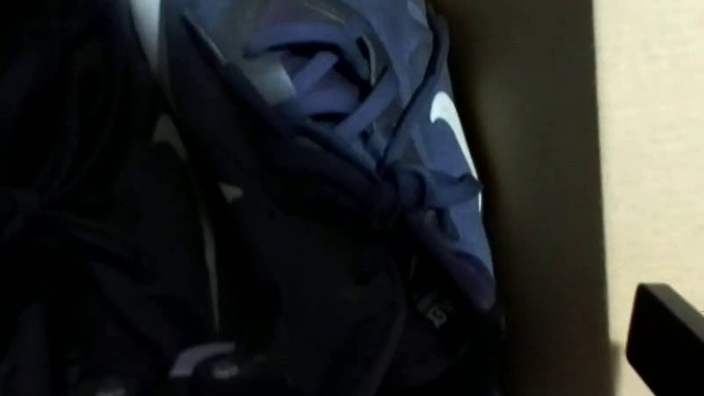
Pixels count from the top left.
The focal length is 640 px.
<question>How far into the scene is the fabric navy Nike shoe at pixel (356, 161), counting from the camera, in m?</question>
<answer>0.192 m.</answer>
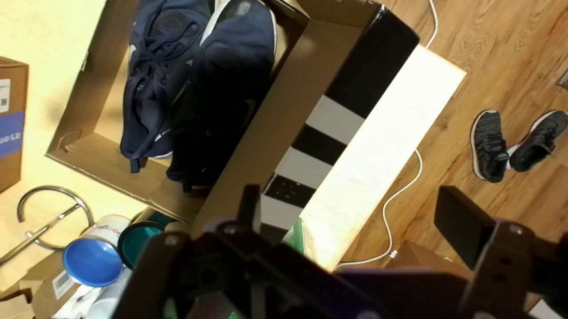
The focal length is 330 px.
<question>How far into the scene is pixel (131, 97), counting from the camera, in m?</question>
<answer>0.455 m.</answer>
